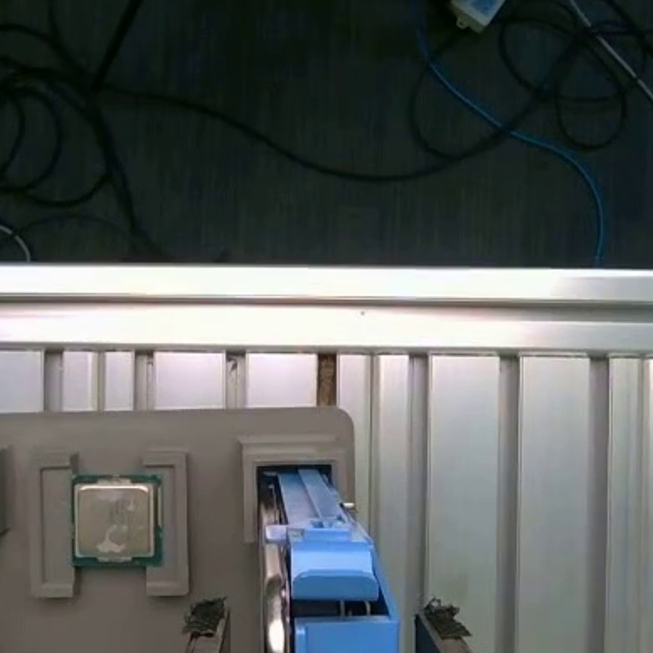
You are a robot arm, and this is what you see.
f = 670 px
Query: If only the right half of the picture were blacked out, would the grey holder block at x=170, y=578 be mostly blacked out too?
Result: No
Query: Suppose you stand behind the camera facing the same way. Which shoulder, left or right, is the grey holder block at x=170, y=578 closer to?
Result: Left
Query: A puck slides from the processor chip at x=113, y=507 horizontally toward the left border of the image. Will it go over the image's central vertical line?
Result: No
